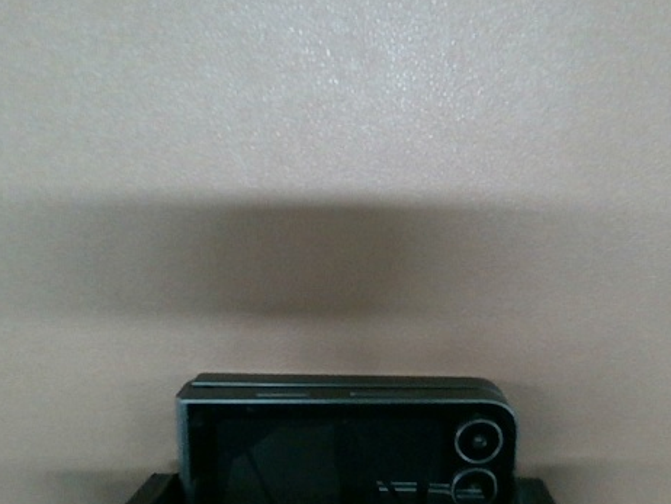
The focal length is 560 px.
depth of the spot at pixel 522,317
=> 5.7 in
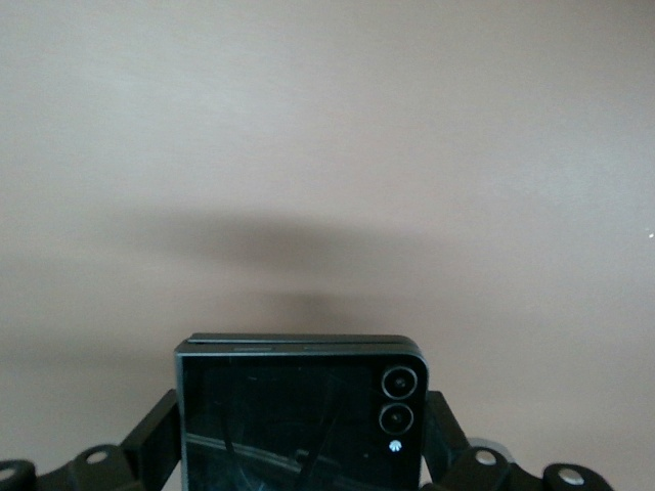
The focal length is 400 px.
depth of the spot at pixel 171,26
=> 9.6 in
